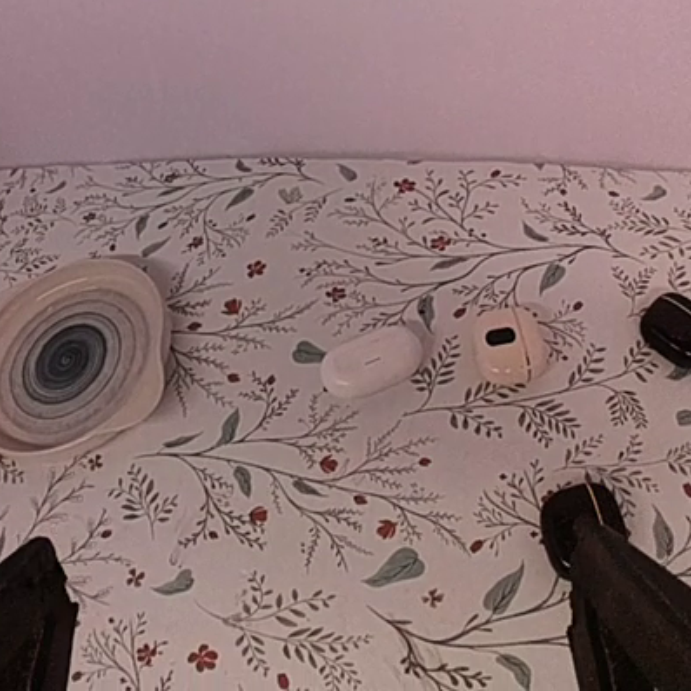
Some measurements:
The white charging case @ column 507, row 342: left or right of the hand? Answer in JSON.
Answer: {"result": "right"}
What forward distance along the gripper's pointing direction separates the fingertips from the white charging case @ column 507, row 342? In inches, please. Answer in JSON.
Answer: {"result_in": 9.4}
